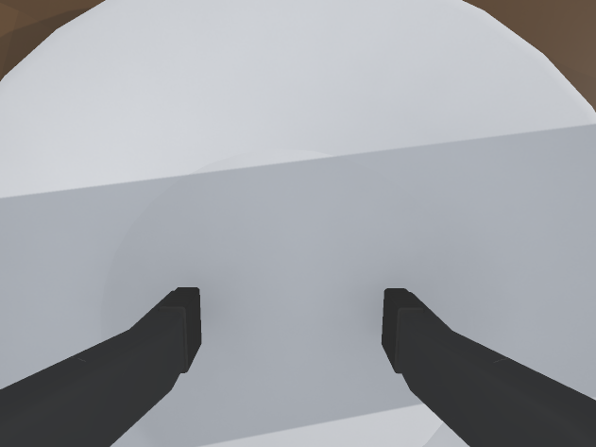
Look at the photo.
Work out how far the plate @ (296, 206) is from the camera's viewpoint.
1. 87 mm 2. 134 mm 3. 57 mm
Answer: 2. 134 mm
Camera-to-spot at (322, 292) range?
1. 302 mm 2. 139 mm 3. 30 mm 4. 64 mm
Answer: 2. 139 mm
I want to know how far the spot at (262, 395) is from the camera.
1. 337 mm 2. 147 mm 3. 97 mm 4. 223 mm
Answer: 2. 147 mm
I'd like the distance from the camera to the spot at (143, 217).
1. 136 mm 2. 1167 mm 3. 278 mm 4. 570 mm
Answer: 1. 136 mm
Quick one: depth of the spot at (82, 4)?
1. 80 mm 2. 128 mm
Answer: 2. 128 mm
